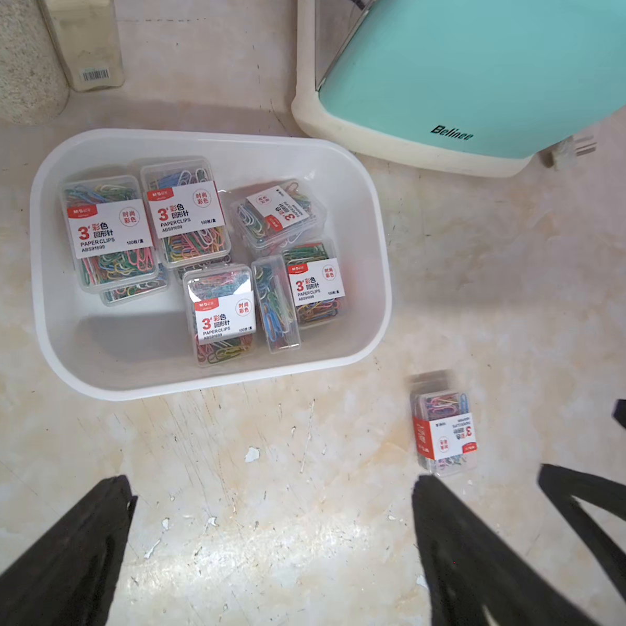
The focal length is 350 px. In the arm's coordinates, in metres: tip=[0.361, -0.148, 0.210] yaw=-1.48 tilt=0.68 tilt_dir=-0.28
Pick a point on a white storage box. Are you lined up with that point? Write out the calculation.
White storage box: at (119, 353)
Spot straight below the gripper: (195, 407)
Error right in the picture ~ -0.058 m
Error up in the picture ~ 0.041 m
Picture right, in the arm's axes = (cos(yaw), sin(yaw)) = (cos(-1.48), sin(-1.48)) = (0.091, -0.996)
Picture up, in the arm's axes = (-sin(yaw), cos(yaw)) = (0.996, 0.091)
Move = error right * picture right + error up * picture up = -0.058 * (0.091, -0.996) + 0.041 * (0.996, 0.091) = (0.036, 0.061) m
New position = tip + move = (0.361, -0.148) + (0.036, 0.061) = (0.397, -0.087) m
Length of the move = sqrt(0.036**2 + 0.061**2) = 0.071 m
Lined up (within 0.02 m)? 0.071 >= 0.02, so no
